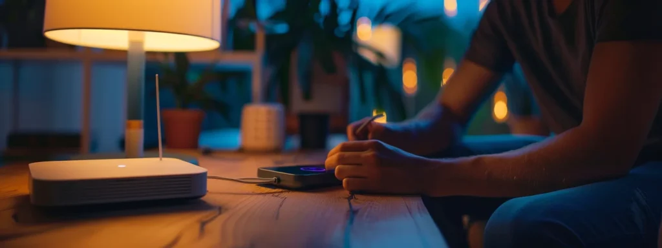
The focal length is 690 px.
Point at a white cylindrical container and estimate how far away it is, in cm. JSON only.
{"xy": [263, 127], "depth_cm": 150.3}
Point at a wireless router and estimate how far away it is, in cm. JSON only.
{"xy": [116, 179], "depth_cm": 78.3}
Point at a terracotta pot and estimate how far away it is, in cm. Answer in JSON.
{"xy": [182, 128], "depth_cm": 152.2}
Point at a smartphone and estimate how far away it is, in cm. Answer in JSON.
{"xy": [300, 176], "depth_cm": 92.8}
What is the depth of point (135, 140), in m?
1.161
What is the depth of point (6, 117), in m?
1.845
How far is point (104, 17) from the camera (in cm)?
105.1
